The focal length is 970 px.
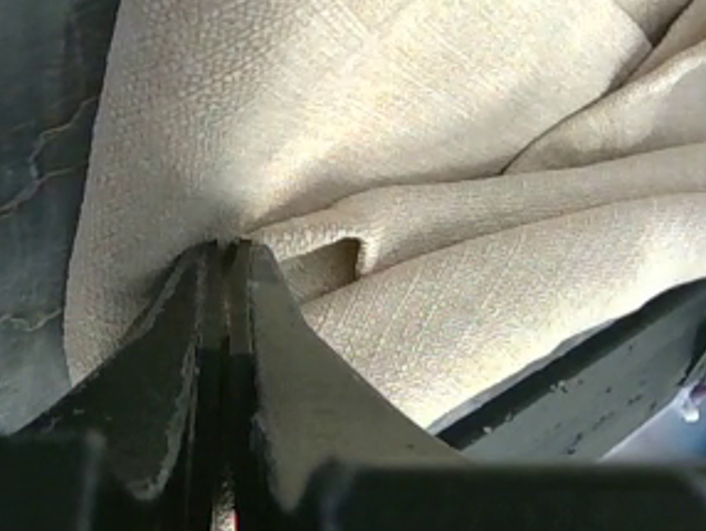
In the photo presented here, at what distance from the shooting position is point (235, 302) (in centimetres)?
11.7

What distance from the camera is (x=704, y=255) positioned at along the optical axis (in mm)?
231

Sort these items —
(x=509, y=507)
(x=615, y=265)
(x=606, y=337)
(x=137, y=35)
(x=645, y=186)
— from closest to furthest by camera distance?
(x=509, y=507) → (x=137, y=35) → (x=615, y=265) → (x=645, y=186) → (x=606, y=337)

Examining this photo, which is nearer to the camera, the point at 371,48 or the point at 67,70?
the point at 67,70

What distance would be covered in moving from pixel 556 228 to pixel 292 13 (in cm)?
9.4

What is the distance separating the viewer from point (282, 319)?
0.362ft

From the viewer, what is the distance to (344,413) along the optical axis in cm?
8.6

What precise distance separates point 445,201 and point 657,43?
0.08 meters

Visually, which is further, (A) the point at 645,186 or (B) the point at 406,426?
(A) the point at 645,186

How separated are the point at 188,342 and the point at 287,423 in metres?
0.02

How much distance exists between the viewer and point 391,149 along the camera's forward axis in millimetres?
161

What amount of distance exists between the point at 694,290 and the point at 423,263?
11.65 inches

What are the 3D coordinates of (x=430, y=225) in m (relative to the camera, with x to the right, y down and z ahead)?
(0.013, -0.007, 0.174)

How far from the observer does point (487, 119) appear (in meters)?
0.18

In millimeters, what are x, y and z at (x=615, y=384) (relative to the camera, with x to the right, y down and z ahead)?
(109, 48, 431)

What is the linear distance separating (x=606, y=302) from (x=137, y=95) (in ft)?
0.40

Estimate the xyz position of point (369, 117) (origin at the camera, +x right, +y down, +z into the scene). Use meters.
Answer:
(0.002, -0.023, 0.150)

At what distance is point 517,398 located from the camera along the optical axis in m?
0.35

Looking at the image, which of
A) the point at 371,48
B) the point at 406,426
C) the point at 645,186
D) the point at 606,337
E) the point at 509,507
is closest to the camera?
the point at 509,507

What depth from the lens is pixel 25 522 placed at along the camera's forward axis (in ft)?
0.11

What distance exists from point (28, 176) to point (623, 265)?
5.03 inches

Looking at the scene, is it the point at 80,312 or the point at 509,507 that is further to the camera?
the point at 80,312

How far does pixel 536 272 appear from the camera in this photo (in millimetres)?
185
